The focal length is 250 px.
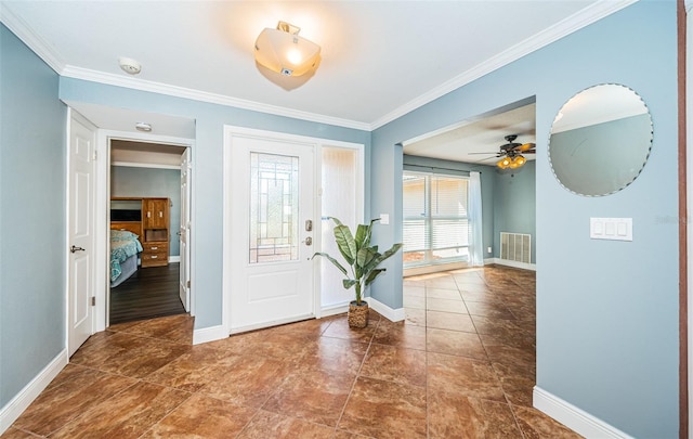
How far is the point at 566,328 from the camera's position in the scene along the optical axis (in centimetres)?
155

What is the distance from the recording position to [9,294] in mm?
1542

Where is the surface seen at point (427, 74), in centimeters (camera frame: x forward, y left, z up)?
(212, -67, 121)

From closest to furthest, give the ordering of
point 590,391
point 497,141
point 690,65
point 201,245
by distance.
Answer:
point 690,65 → point 590,391 → point 201,245 → point 497,141

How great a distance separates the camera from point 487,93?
198 centimetres

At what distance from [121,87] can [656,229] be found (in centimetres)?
378

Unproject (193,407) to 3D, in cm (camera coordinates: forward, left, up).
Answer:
(168, 101, -123)

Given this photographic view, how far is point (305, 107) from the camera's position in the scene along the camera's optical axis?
2.81 m

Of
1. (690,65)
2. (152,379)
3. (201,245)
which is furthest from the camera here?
(201,245)

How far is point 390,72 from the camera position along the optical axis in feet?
6.88

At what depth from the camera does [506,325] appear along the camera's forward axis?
292 centimetres

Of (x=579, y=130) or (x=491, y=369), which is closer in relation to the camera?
(x=579, y=130)

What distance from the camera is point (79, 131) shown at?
2.37 m

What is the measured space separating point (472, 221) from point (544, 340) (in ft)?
15.5

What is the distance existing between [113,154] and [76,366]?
5.25m

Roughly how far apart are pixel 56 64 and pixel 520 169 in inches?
291

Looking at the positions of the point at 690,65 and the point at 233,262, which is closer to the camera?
the point at 690,65

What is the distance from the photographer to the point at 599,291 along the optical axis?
1.42 m

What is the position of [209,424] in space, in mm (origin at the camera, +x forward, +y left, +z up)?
(1536, 825, -1233)

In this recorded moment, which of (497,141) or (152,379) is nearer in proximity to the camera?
(152,379)

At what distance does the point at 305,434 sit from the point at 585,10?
287 centimetres

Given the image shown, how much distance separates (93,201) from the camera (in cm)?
266

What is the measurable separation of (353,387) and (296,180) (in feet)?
7.03
